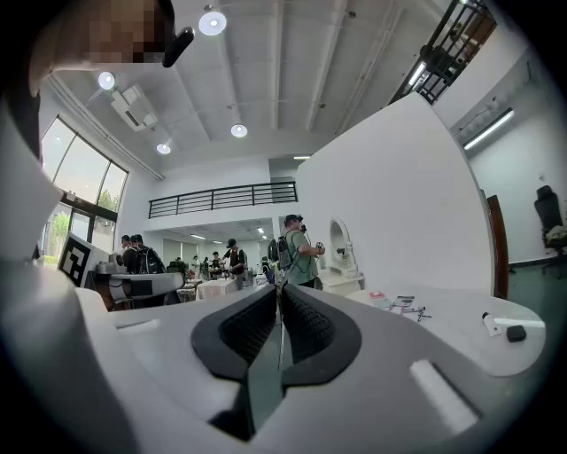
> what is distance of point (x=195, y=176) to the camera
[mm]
Around 4851 millimeters.
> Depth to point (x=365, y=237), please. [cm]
Around 138.6 centimeters.
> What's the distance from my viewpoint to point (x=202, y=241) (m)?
Around 6.895 meters.
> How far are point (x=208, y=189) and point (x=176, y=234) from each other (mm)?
Around 3058 millimeters.
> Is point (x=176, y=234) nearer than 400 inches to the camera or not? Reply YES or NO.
YES.
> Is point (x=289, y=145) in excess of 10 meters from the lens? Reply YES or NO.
NO.
